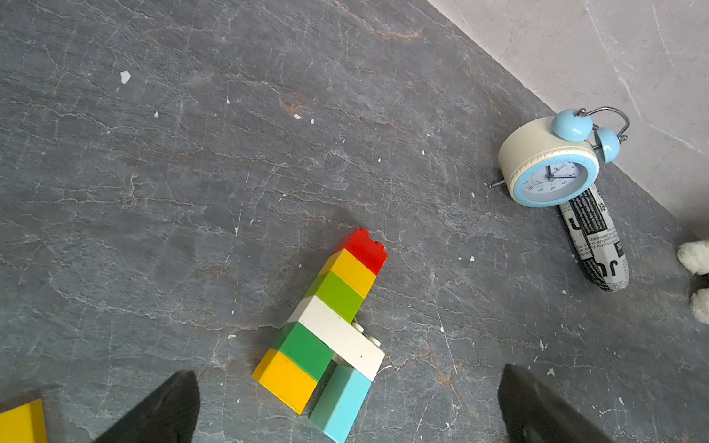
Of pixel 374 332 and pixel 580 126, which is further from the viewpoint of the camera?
pixel 580 126

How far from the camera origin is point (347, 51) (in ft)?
1.094

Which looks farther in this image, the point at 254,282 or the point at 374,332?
the point at 374,332

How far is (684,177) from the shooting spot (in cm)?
51.9

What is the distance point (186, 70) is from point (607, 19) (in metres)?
0.494

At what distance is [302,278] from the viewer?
0.802ft

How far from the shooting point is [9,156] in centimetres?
18.8

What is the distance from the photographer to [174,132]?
234mm

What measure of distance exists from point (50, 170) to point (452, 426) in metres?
0.337

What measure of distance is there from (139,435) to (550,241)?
1.404ft

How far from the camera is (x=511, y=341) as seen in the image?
316mm

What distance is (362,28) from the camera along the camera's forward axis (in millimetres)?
353

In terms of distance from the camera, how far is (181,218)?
21.9cm

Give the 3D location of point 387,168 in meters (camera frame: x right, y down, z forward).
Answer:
(0.033, -0.050, 0.311)

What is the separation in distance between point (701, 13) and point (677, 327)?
0.379 m

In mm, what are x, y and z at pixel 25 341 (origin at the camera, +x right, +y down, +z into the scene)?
(-178, 61, 170)

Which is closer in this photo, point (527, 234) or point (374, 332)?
point (374, 332)
